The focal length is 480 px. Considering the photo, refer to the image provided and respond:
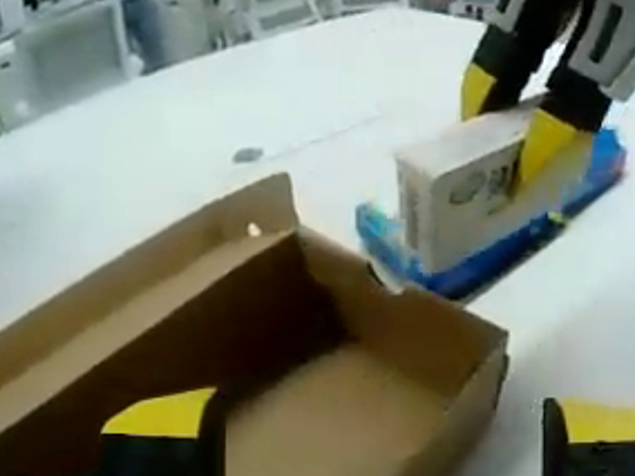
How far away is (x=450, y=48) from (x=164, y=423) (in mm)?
898

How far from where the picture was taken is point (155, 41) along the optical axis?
266.0 cm

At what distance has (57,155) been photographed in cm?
72.6

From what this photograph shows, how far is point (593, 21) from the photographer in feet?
0.51

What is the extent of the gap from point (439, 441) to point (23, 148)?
0.92m

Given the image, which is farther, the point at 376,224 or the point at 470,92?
the point at 376,224

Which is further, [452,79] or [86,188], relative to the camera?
[452,79]

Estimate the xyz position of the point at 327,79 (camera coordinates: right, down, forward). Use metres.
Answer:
(0.014, -0.271, 0.784)

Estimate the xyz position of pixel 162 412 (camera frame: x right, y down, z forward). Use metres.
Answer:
(-0.037, 0.041, 0.103)

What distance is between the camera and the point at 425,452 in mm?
191

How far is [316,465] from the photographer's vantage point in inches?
10.31

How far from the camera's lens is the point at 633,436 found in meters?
0.08

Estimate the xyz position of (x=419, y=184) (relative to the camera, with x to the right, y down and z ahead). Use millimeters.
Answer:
(42, -22, 194)

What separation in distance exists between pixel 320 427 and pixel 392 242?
14.9cm

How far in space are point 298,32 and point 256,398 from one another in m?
1.00

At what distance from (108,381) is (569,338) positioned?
30.2 centimetres

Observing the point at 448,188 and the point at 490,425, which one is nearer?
the point at 448,188

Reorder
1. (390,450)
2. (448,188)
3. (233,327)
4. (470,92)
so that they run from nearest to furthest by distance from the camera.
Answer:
(448,188)
(470,92)
(390,450)
(233,327)

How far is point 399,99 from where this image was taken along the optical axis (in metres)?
0.67

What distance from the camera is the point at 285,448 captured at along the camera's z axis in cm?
27.5

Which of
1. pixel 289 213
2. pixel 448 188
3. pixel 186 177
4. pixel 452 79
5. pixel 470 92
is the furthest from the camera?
pixel 452 79

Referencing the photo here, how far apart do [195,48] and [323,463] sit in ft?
10.51

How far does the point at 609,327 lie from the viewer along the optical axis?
11.68 inches
